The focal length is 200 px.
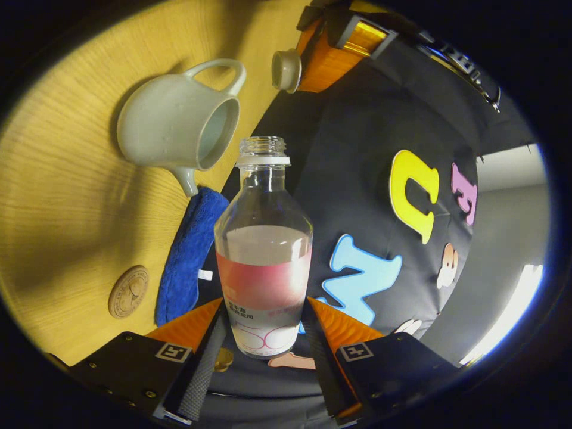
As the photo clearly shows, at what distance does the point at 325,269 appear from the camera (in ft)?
1.675

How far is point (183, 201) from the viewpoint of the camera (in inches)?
10.76

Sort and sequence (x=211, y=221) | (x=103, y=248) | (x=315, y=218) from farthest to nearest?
(x=315, y=218), (x=211, y=221), (x=103, y=248)

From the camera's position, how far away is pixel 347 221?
53.2cm

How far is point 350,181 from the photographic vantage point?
546mm

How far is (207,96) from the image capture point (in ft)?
0.255

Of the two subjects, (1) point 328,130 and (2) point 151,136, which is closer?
(2) point 151,136

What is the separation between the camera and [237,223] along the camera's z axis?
0.290 ft

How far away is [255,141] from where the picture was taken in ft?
0.295

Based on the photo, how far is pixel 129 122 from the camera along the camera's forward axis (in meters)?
0.068

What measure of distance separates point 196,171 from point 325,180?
364 mm

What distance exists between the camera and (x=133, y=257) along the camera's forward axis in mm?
161

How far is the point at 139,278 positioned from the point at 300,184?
1.491 feet

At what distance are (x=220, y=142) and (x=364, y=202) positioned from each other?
51.2 cm

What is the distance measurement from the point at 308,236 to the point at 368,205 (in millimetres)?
516

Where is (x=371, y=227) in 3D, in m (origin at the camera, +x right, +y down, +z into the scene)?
(0.267, 0.043, 0.545)

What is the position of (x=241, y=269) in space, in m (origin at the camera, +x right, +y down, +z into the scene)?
(-0.021, 0.030, 0.085)

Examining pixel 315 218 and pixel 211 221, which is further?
pixel 315 218

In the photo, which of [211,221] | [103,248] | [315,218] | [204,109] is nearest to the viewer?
[204,109]

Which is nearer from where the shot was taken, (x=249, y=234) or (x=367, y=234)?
(x=249, y=234)

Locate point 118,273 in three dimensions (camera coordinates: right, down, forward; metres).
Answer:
(-0.179, 0.073, 0.133)

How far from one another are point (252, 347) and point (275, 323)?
1.85 inches

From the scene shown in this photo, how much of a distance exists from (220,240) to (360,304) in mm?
614
